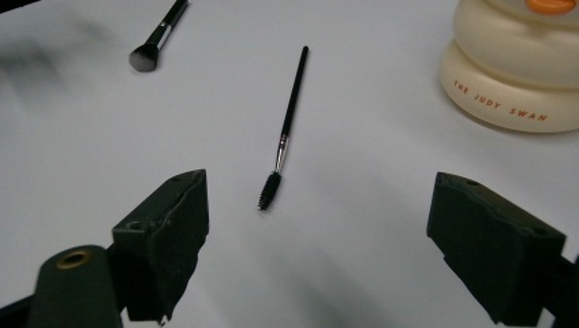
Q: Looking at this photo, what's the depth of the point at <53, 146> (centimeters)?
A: 22.9
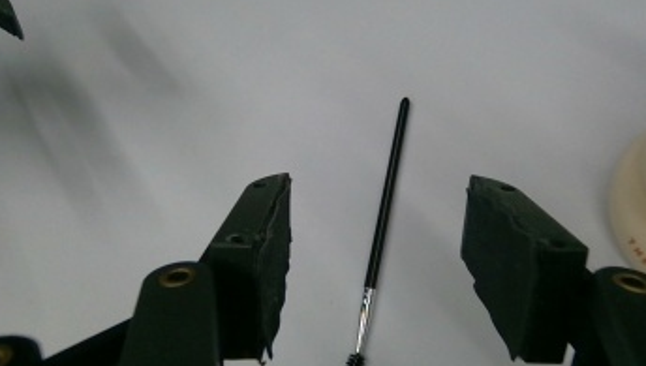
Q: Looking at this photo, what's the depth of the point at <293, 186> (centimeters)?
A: 23.2
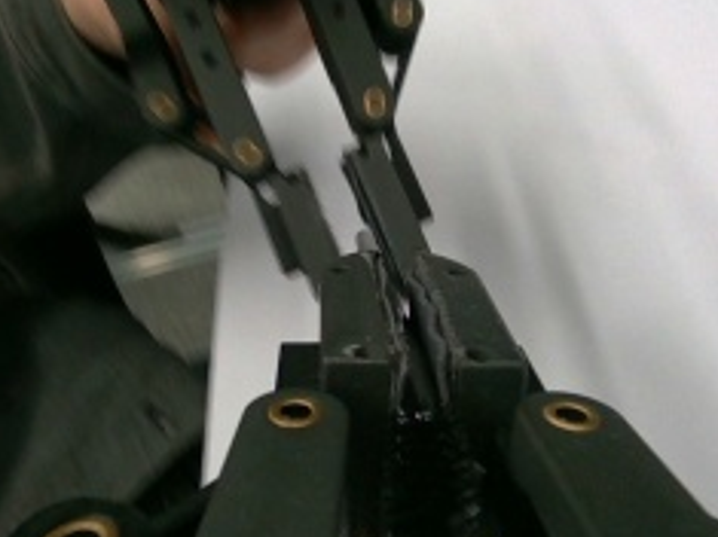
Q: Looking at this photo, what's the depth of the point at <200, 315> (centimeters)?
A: 116.8
